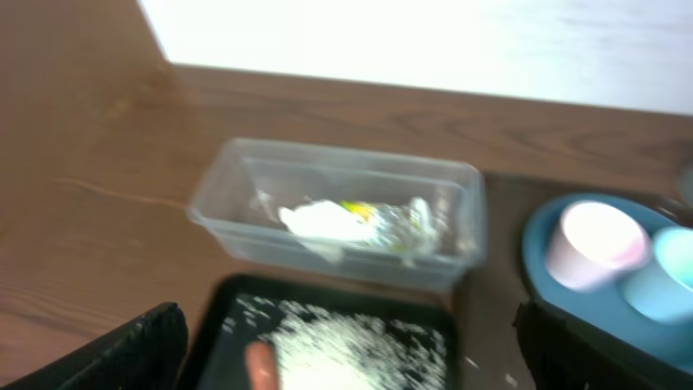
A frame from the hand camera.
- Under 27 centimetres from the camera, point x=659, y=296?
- No.
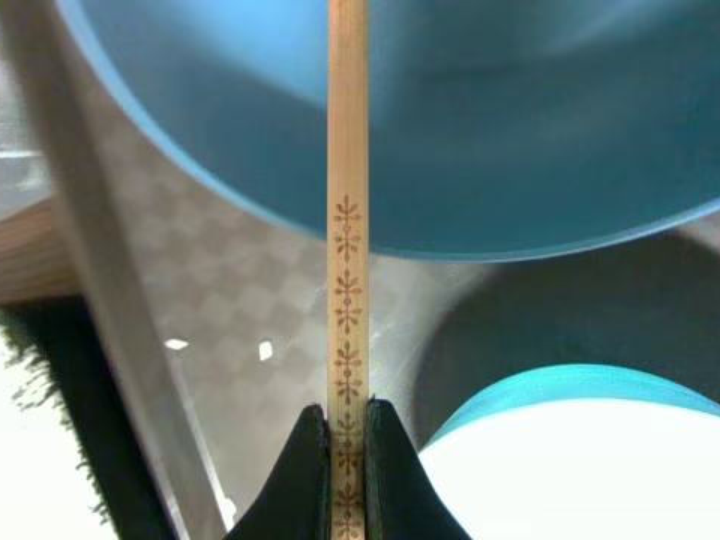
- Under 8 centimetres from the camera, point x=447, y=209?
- No.
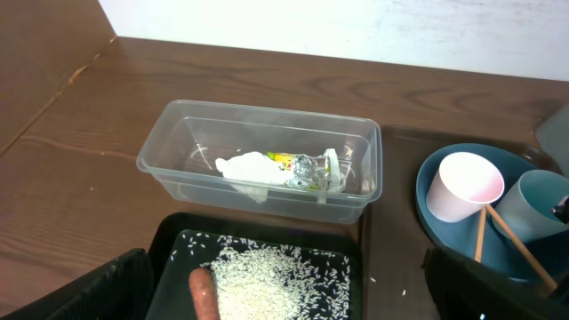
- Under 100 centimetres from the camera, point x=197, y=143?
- Yes.
